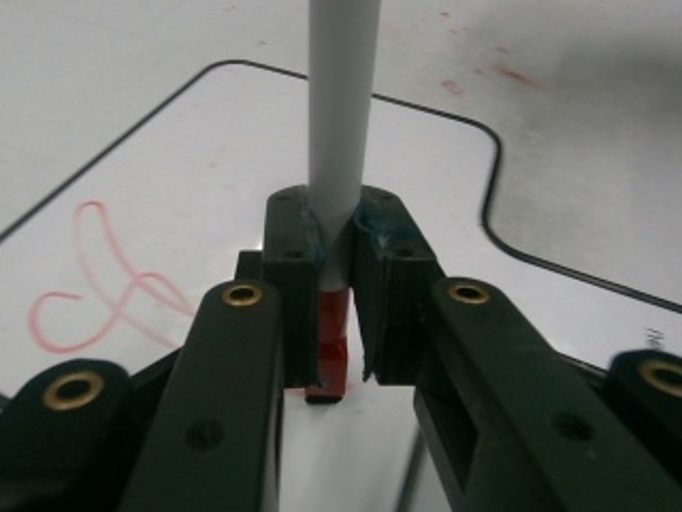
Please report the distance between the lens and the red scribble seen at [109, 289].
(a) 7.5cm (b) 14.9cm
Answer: b
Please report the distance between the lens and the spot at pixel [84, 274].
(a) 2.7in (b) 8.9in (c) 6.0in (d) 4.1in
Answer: c
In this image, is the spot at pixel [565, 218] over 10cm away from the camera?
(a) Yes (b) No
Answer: a
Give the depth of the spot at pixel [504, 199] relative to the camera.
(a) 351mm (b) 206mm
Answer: b
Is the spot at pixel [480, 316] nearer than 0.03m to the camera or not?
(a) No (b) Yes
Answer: a
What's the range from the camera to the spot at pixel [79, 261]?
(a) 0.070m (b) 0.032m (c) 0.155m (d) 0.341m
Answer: c
